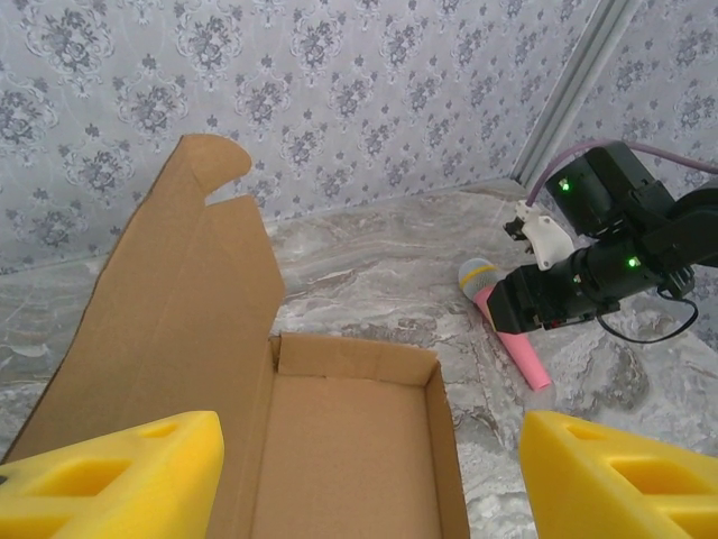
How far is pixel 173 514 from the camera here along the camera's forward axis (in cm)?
7.3

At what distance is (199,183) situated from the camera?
0.924ft

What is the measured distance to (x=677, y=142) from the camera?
0.65 meters

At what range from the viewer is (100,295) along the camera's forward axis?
0.17 m

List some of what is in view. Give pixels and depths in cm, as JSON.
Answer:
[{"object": "box", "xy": [337, 448], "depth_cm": 40.5}]

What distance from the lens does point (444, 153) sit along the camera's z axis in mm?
726

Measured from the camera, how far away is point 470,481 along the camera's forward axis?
1.345 feet

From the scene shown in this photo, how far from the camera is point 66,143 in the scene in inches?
16.47

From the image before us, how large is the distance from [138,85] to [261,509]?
0.40 meters

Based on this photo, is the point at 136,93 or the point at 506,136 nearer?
the point at 136,93

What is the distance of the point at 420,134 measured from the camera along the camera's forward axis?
663mm

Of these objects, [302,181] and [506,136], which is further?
[506,136]

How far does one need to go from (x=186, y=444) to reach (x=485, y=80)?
0.69 meters

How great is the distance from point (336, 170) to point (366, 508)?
16.89 inches

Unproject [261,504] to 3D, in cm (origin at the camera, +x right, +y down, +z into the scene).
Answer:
(-8.4, 19.2, 35.9)

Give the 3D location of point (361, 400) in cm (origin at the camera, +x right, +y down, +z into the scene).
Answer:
(-0.3, 13.1, 44.5)

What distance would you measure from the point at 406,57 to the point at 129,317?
486 mm
